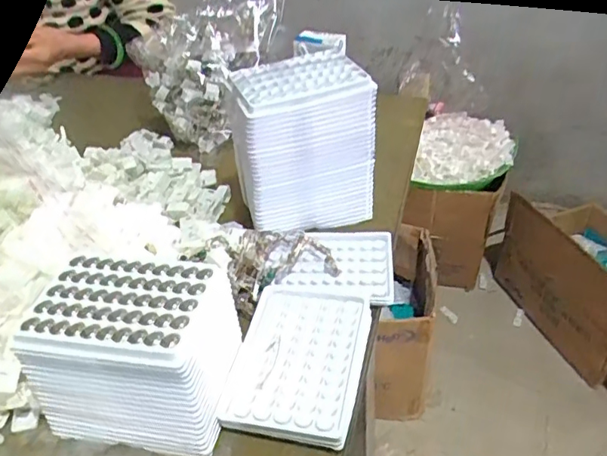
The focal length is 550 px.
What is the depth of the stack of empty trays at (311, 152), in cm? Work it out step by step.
Edges: (304, 54), (304, 230)
Physical size ~ 18.6 cm
Size in the image = 230 - 54 = 176 px
Distance = focal length * physical size / size in the image = 550 * 18.6 / 176 = 58.1 cm
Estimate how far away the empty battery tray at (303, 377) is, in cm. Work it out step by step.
Edges: (310, 286), (280, 439)
Physical size ~ 12.6 cm
Size in the image = sqrt((310 - 280)**2 + (439 - 286)**2) = 156 px
Distance = focal length * physical size / size in the image = 550 * 12.6 / 156 = 44.4 cm
